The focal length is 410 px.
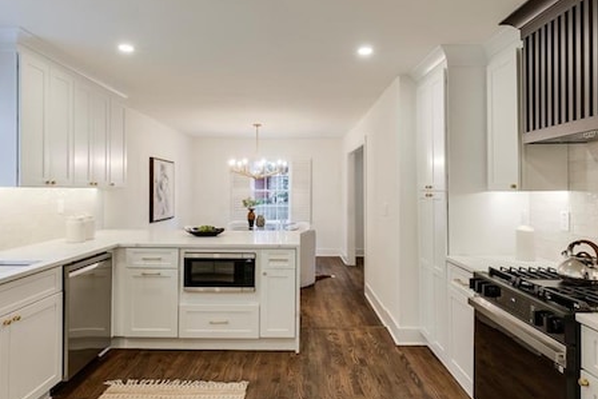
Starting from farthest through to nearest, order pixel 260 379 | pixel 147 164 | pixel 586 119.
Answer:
pixel 147 164 → pixel 260 379 → pixel 586 119

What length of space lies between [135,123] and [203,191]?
3.14 m

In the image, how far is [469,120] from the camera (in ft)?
10.4

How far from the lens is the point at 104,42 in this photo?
295 centimetres

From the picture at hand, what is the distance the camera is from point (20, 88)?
113 inches

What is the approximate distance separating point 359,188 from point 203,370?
5710mm

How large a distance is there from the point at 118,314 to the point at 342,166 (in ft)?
18.2

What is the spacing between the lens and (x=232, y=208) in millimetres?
8515

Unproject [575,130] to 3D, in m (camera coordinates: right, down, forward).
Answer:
(1.43, -0.36, 2.09)

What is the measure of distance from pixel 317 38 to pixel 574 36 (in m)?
1.54

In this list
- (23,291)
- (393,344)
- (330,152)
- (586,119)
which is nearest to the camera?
(586,119)

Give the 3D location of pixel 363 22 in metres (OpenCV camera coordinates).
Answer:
(0.42, -1.14, 2.58)

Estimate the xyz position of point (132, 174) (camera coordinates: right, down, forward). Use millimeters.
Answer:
(-2263, -351, 5517)

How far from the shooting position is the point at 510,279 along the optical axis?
2169mm

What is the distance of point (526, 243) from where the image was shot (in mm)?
2813

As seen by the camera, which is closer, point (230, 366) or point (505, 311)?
point (505, 311)

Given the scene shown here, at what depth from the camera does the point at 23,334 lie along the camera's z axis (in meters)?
2.41

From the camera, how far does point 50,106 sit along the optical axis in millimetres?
3216

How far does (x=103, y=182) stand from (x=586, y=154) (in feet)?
13.7

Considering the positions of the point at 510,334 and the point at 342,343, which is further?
the point at 342,343

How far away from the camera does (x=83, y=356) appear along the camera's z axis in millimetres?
3053

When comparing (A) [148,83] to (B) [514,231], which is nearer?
(B) [514,231]

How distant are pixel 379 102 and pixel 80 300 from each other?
3.62 m
